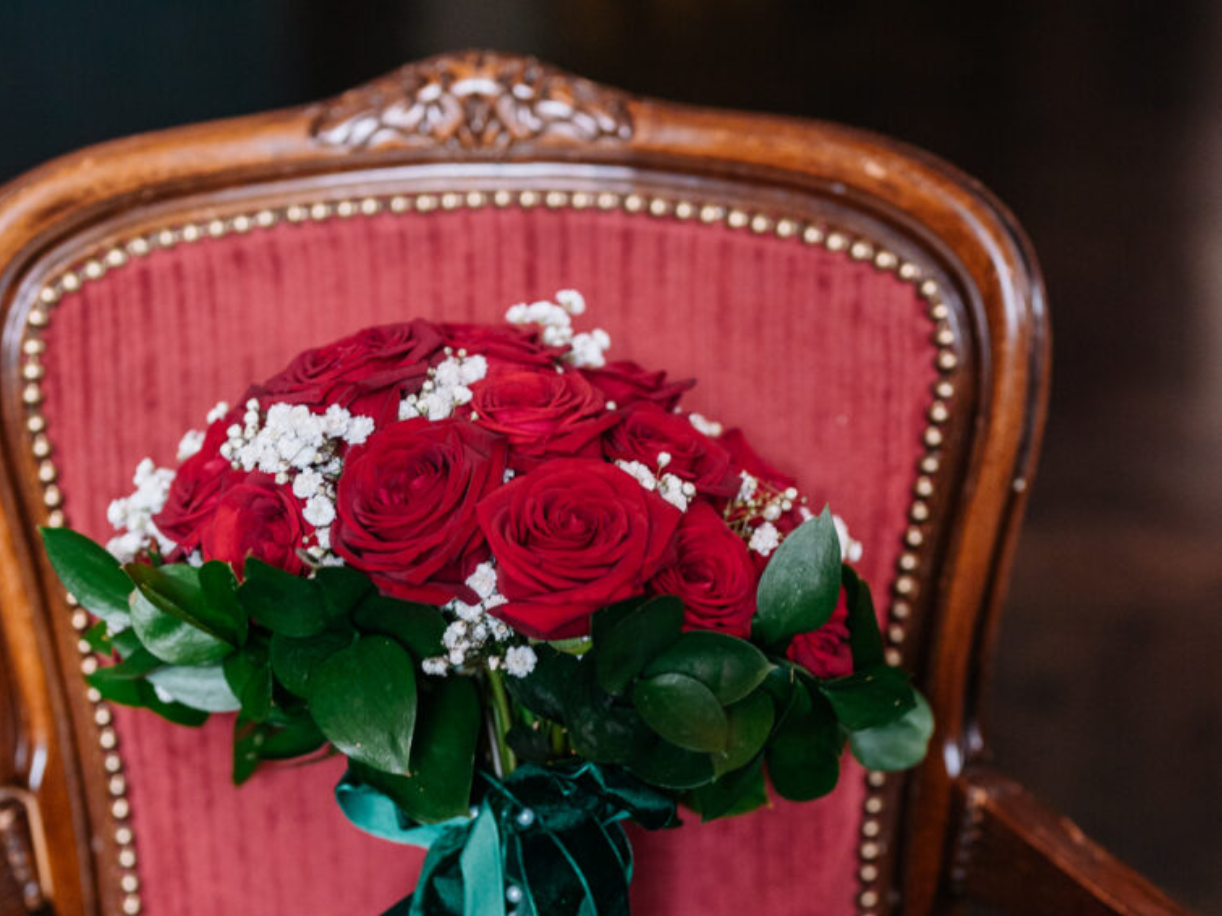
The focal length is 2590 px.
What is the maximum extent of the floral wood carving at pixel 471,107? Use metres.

0.135 m

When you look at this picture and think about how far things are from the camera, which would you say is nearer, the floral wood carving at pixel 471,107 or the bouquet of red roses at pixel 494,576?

The bouquet of red roses

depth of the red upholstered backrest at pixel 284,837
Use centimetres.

117.6 cm

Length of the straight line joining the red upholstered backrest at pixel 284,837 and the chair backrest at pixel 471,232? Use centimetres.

28.4 cm

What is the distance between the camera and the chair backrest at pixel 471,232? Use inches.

44.9 in

